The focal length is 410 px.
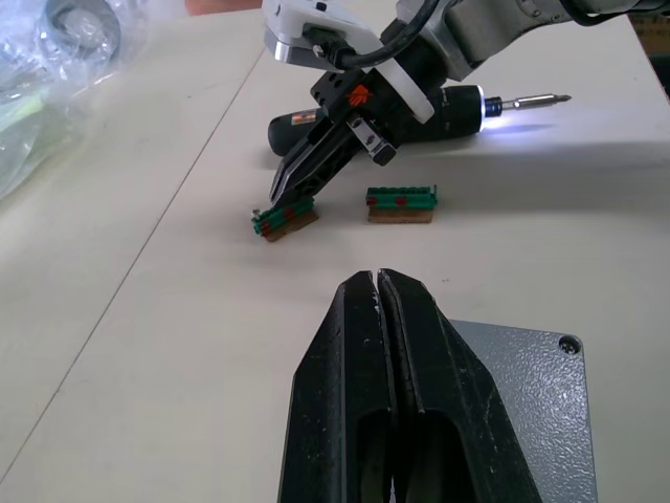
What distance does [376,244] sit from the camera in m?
0.28

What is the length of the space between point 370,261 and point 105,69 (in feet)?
1.58

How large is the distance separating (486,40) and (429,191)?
97 millimetres

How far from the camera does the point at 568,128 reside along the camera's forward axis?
1.071 feet

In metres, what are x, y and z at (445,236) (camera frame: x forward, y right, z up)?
(0.280, 0.074, 0.009)

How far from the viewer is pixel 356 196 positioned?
31.9 cm

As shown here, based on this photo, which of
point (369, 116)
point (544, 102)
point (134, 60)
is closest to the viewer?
point (369, 116)

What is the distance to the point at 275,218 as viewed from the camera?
0.985 feet

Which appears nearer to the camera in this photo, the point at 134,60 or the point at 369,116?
the point at 369,116

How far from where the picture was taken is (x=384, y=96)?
248mm

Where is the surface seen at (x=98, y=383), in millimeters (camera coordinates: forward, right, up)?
(255, -149, -83)

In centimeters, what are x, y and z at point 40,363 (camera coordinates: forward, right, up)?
(27.2, -20.0, -7.6)

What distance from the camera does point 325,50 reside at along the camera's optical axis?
22.8 centimetres

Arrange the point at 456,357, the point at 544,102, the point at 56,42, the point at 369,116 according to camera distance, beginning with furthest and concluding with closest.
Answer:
the point at 56,42 > the point at 544,102 > the point at 369,116 > the point at 456,357

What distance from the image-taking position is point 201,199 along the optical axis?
0.35m

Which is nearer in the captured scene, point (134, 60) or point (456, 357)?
point (456, 357)

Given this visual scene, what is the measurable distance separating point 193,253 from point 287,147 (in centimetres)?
11.6

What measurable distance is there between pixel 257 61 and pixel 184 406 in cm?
42.2

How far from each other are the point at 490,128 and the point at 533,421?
0.26m

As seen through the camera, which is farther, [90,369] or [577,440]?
[90,369]

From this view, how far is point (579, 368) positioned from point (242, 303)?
19.6 centimetres

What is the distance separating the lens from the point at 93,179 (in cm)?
40.0

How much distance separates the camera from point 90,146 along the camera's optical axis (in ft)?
1.45
